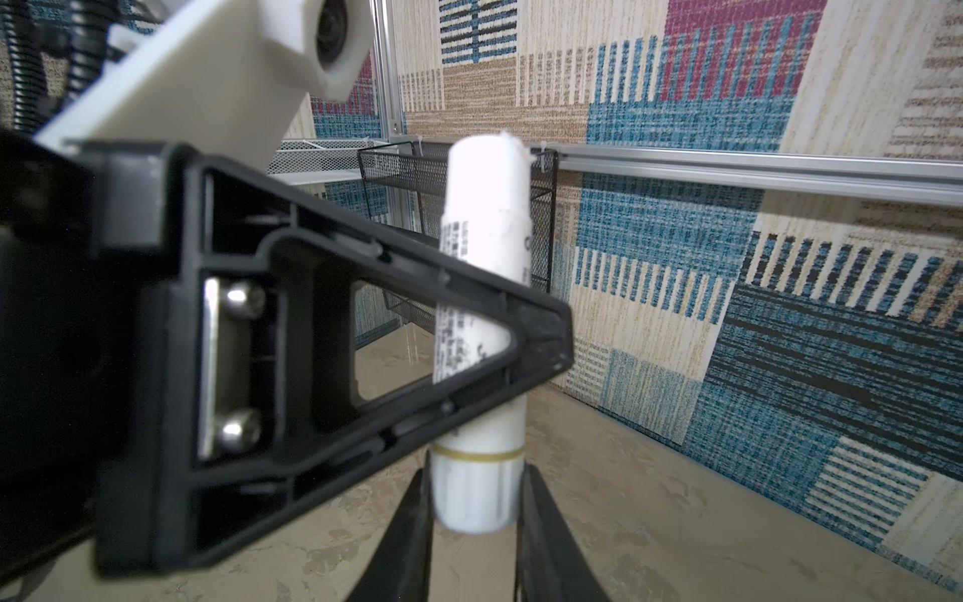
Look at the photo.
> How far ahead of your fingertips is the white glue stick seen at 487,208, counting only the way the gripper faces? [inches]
0.9 in
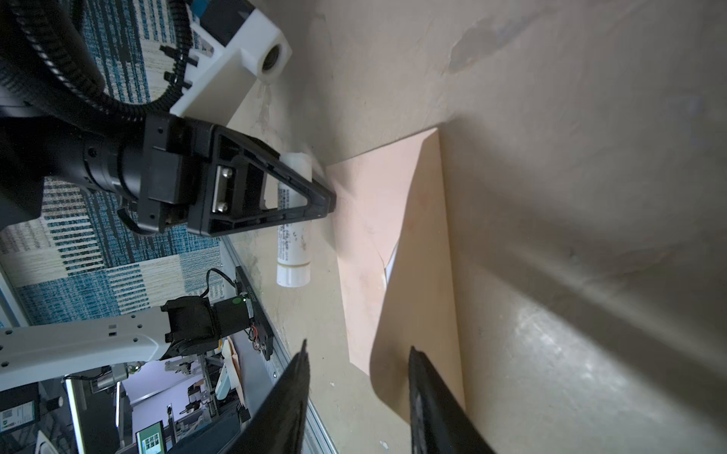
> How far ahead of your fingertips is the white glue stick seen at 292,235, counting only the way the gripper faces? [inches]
4.0 in
